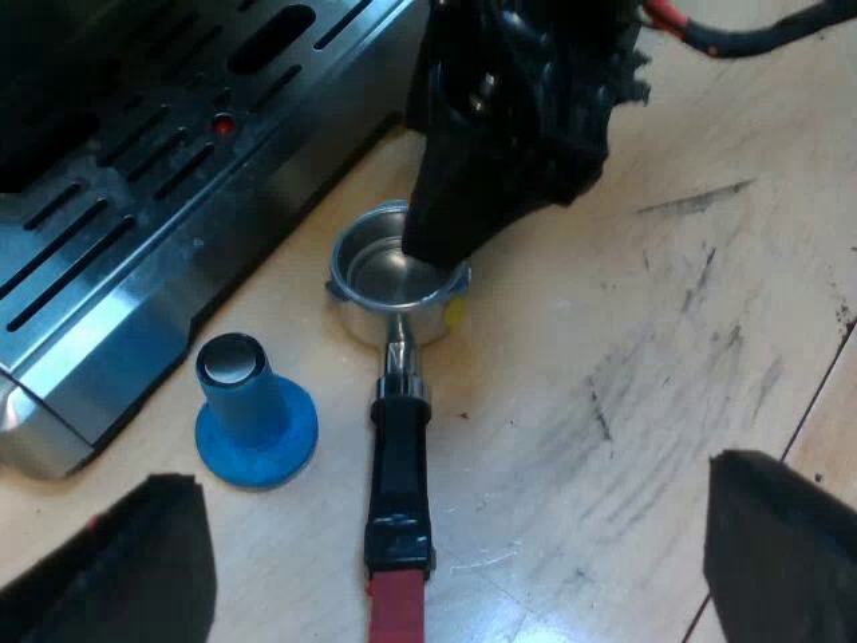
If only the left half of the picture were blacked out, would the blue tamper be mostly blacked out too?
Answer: Yes
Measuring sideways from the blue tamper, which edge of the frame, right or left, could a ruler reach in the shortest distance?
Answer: Left
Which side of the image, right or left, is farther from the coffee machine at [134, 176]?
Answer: Right
